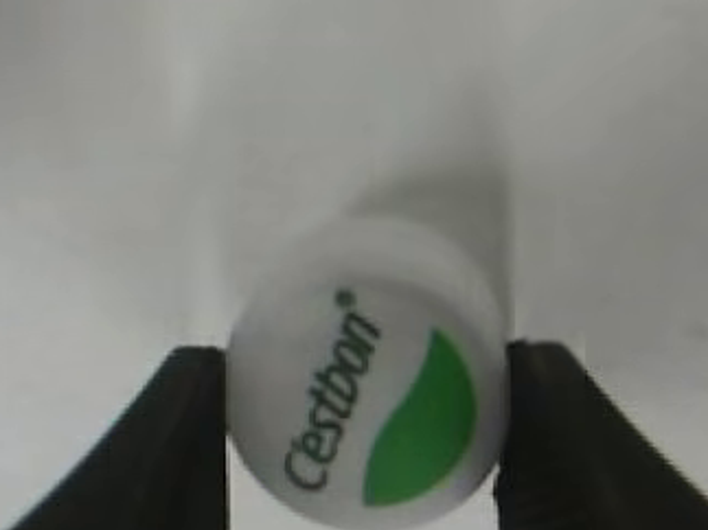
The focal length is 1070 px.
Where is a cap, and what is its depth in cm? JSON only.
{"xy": [367, 399], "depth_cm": 11.3}
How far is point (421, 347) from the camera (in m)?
0.111
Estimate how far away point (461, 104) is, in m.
0.114
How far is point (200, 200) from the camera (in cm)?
11.9
